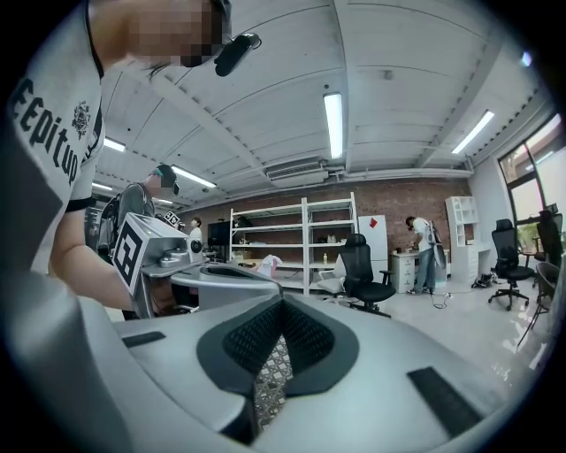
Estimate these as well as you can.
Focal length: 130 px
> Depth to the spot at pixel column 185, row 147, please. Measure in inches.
The camera is 74.0 in from the spot at pixel column 185, row 147.
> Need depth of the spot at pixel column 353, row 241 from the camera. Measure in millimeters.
Its depth is about 1689 mm.
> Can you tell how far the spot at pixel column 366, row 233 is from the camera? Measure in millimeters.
I'd say 2122 mm.
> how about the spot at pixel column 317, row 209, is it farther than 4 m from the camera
No.
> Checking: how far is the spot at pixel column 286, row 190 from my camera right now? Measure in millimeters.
3344 mm.
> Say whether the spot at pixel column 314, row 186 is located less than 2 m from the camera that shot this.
No.
